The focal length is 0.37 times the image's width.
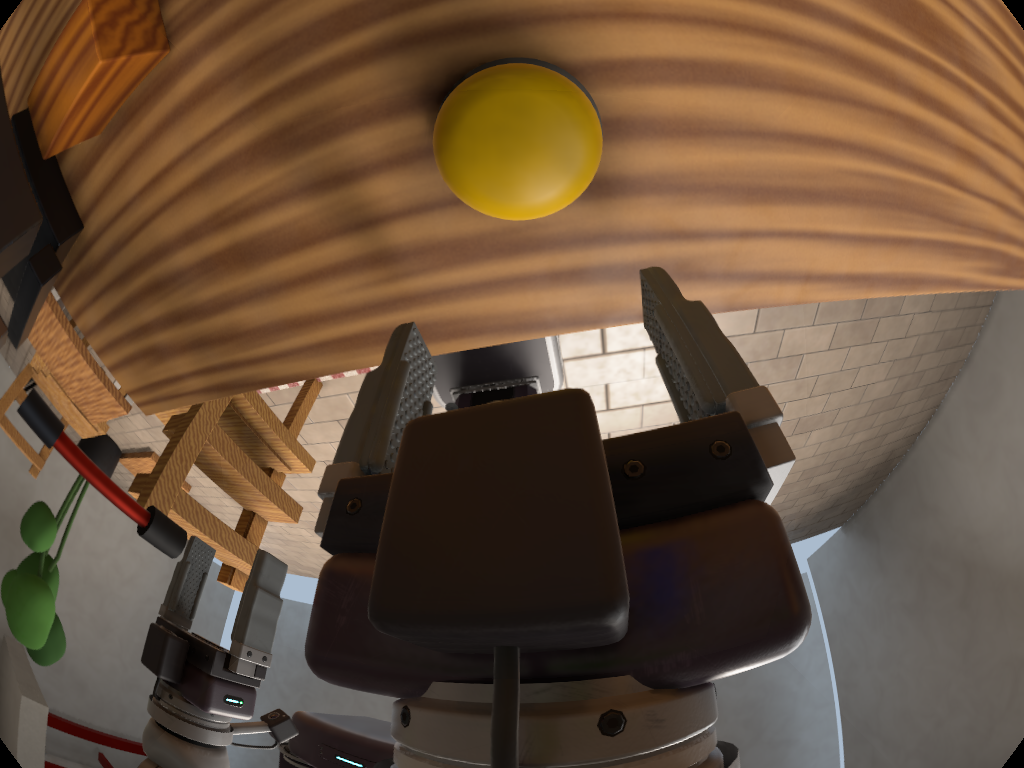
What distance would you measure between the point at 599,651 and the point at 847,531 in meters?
4.654

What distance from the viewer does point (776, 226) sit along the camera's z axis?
0.150 metres

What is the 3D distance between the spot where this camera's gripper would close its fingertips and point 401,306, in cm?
8.1

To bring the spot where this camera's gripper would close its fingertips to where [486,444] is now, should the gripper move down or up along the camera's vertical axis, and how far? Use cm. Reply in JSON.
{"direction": "down", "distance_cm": 3.5}

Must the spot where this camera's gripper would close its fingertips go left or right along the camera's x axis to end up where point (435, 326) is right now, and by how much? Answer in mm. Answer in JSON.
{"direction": "left", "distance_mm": 51}

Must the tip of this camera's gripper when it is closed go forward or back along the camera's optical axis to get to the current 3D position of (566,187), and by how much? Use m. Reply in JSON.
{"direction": "back", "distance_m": 0.046}

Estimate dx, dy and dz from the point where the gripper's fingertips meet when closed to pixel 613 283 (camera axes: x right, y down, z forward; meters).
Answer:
(0.044, -0.025, 0.027)

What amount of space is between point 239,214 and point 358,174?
0.078 metres

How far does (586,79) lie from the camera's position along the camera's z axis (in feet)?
0.379

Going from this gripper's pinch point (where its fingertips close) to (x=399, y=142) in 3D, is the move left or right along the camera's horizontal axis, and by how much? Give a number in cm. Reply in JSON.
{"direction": "left", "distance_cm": 5.7}

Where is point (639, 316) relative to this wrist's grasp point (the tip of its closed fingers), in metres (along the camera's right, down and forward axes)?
(0.062, -0.011, 0.040)

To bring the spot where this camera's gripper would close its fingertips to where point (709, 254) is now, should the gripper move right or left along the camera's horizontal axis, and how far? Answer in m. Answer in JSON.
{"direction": "right", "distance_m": 0.094}

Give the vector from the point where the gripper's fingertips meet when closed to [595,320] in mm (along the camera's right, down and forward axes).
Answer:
(38, -8, 43)

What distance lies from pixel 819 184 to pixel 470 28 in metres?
0.183

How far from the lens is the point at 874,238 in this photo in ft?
0.462

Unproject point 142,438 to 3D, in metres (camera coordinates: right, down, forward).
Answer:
(-2.955, 0.436, 1.938)

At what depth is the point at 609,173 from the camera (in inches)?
5.67

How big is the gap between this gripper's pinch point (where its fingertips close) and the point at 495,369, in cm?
88.8

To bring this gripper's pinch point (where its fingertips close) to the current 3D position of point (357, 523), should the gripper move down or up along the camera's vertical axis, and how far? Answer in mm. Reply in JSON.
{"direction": "down", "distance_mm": 57}

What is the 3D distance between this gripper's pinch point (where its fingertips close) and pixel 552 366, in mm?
880
